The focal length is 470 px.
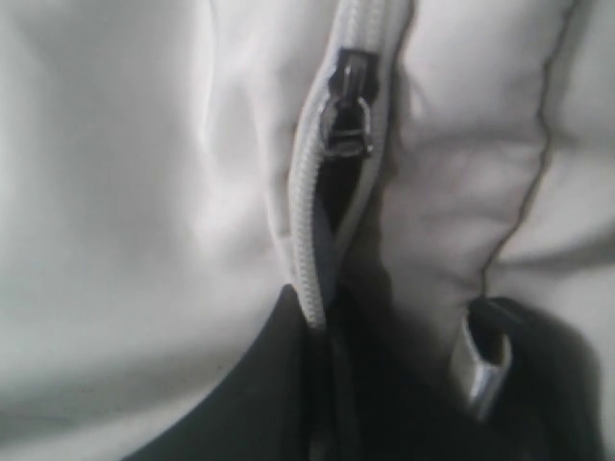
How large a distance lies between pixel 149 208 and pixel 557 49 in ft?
0.41

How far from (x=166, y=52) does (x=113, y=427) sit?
12.5cm

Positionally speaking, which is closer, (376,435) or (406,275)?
(376,435)

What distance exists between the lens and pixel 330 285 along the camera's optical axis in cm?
11.3

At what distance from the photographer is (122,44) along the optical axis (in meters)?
0.16

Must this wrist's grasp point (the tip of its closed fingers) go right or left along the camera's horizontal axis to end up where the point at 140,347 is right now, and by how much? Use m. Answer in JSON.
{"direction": "left", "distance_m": 0.053}

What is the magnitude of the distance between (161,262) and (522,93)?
0.12 meters

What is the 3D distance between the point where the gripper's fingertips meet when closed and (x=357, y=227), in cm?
3.1

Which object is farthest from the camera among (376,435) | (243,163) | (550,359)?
(243,163)

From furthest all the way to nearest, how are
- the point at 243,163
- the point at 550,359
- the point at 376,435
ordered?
the point at 243,163
the point at 550,359
the point at 376,435

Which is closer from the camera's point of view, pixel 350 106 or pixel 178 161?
pixel 350 106

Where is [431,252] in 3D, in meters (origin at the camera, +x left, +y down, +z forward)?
(-0.030, 0.010, 0.115)

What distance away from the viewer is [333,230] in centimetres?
11.8

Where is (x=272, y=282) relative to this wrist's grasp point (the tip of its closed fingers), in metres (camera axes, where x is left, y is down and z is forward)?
(0.009, -0.010, 0.020)

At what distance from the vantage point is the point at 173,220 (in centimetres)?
15.5

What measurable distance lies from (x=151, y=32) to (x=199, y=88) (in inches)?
1.00

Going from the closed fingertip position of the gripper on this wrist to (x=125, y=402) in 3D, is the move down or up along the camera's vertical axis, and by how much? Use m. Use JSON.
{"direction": "down", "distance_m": 0.031}

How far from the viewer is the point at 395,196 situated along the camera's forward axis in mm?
116

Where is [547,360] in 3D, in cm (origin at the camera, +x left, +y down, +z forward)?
(-5.0, 3.1, 10.0)

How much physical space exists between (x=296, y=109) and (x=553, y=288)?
72 millimetres

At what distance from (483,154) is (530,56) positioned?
0.02 m

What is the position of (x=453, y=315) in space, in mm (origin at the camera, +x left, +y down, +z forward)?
(-36, 25, 116)

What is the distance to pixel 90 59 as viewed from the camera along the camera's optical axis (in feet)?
0.52

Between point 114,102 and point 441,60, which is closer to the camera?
point 441,60

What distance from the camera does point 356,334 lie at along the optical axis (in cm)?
9.5

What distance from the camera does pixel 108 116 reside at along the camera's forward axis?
0.16 m

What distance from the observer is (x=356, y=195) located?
11.5 centimetres
